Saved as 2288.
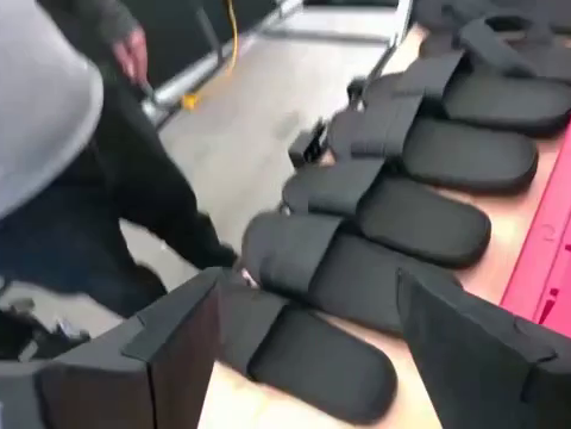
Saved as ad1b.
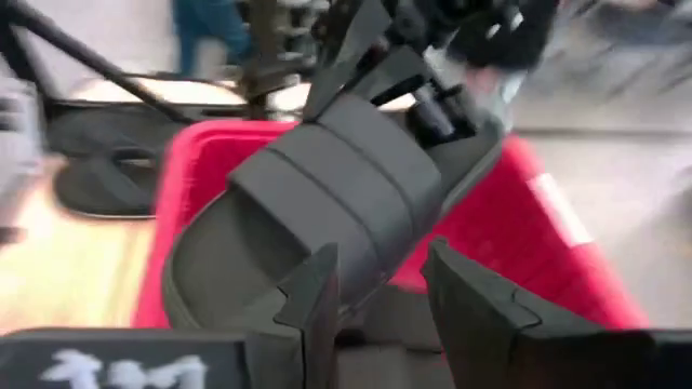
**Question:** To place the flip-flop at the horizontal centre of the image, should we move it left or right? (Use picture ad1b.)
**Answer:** right

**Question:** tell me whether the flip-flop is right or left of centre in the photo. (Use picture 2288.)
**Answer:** right

